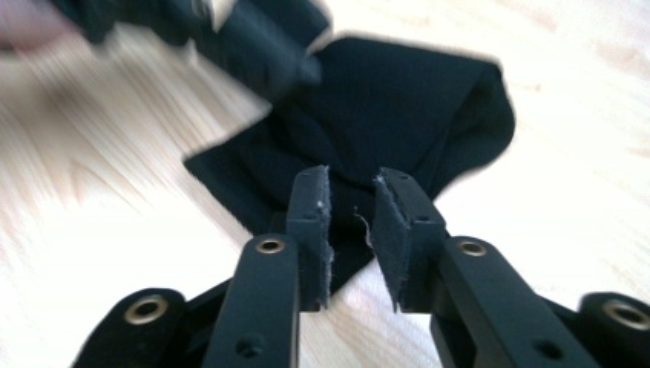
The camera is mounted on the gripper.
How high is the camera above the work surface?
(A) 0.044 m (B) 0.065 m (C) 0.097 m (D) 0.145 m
D
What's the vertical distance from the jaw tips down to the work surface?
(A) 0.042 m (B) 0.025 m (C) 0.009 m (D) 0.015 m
A
